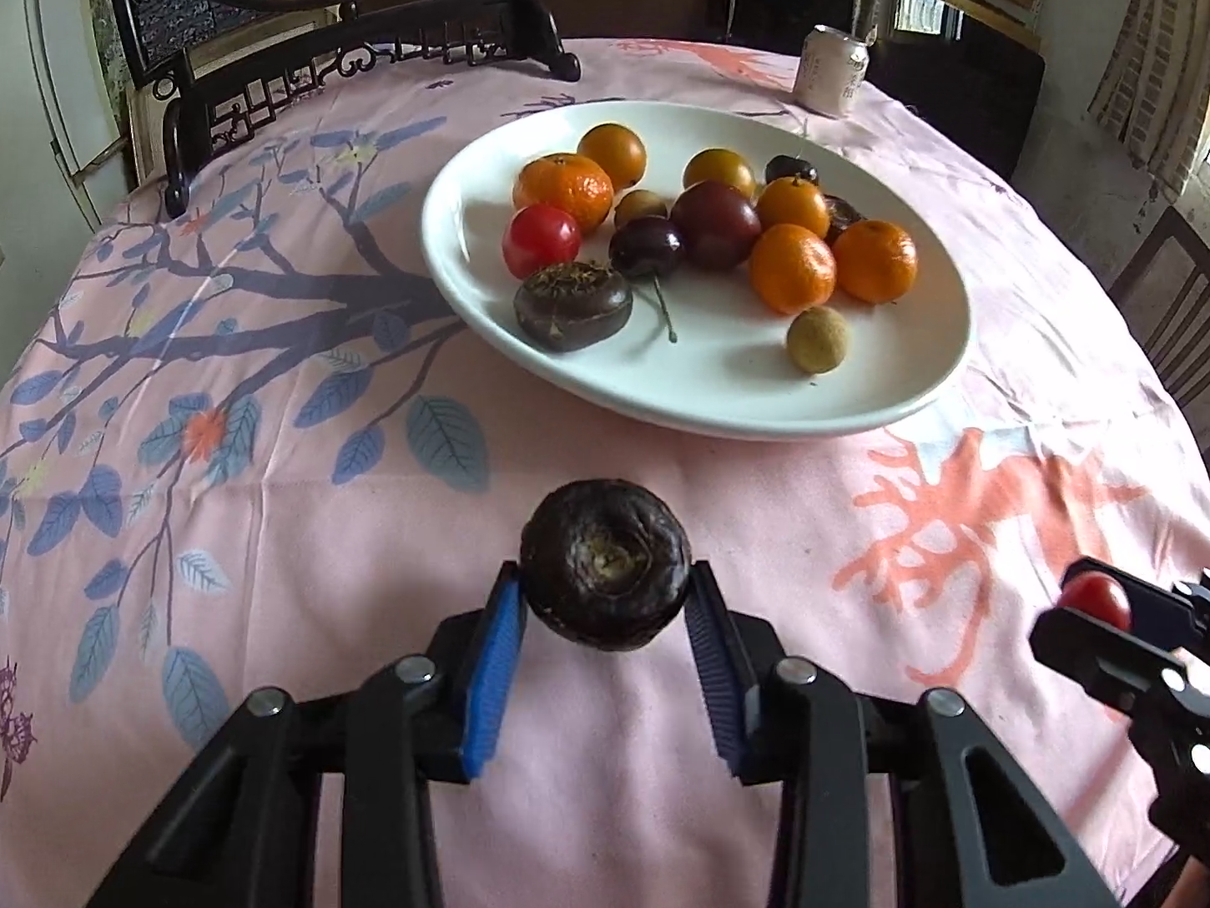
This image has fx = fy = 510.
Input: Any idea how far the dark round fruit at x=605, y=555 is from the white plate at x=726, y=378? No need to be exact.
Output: 4 in
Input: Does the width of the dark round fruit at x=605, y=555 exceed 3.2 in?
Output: Nope
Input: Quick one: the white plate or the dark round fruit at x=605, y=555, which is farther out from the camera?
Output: The white plate
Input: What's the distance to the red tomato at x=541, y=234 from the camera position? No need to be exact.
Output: 7 in
